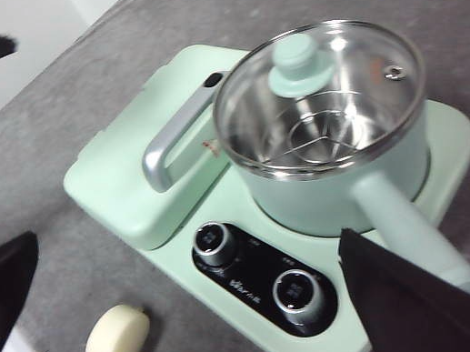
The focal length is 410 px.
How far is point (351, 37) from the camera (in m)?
0.316
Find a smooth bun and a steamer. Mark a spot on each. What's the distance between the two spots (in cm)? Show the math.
Smooth bun: at (117, 336), depth ≈ 36.8 cm
Steamer: at (326, 133), depth ≈ 35.3 cm
Difference in the image plane ≈ 25.7 cm
Depth difference = 36.8 - 35.3 = 1.5 cm
Total distance = √(difference in the image plane² + depth difference²) = √(25.7² + 1.5²) = 25.7 cm
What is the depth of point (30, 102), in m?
0.842
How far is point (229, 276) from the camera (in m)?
0.338
